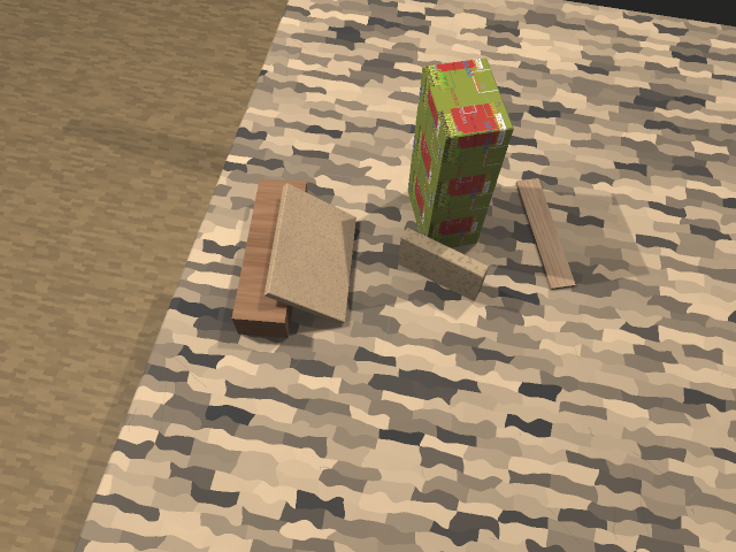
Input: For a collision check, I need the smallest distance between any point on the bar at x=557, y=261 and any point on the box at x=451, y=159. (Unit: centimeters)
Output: 5.1 centimetres
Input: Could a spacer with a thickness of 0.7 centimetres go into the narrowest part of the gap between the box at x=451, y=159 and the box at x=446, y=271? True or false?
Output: True
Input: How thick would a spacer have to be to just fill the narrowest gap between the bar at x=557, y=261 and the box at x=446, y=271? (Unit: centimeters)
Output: 5.9 centimetres
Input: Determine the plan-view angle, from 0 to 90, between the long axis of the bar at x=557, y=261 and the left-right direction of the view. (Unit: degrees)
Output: 81 degrees
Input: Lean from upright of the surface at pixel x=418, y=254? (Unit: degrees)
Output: 0 degrees
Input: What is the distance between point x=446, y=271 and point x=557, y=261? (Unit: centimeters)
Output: 10.4 centimetres
